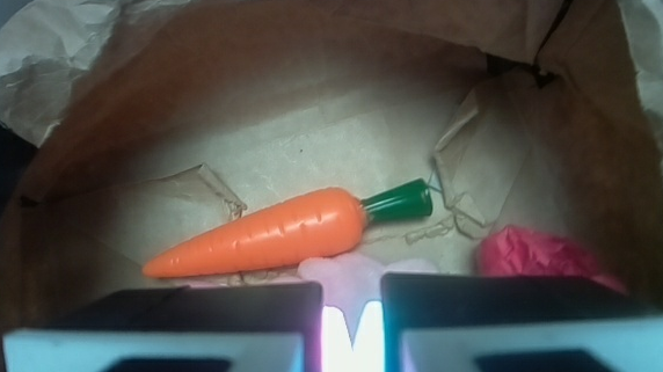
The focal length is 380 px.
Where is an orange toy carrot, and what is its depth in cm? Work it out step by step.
Location: (321, 223)
Edge pixels: (144, 268), (429, 197)
Size in pixels = sqrt((429 - 144)^2 + (268 - 197)^2) = 294 px
Real size ≈ 15.0 cm
Depth = focal length * real size / size in pixels = 380 * 15.0 / 294 = 19.4 cm
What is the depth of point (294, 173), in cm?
21.6
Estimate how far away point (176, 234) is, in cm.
20.3
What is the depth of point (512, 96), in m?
0.228
